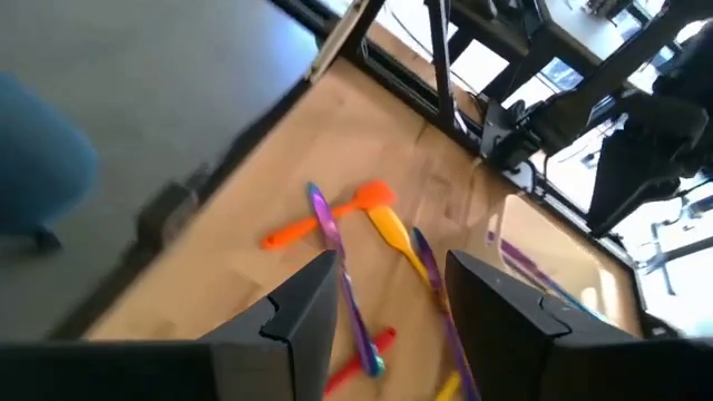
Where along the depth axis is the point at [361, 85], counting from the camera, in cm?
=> about 61.6 cm
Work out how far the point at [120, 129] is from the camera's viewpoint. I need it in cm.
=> about 125.5 cm
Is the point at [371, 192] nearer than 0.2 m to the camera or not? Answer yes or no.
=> no
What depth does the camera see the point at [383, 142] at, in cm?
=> about 56.9 cm
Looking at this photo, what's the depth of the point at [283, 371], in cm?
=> about 5.5 cm
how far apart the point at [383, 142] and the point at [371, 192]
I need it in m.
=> about 0.112 m
